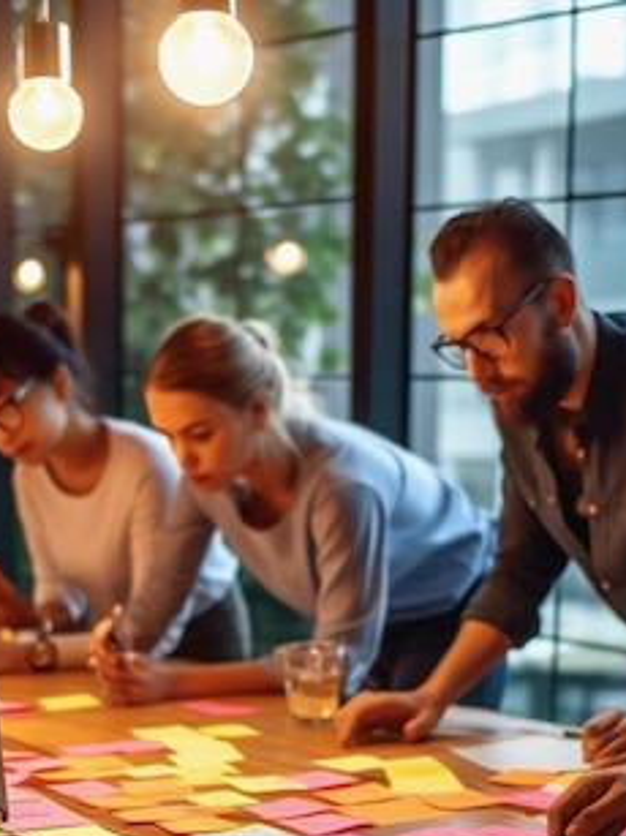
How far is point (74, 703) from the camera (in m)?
2.69
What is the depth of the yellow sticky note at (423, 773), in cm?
210.0
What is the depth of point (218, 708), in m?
2.62
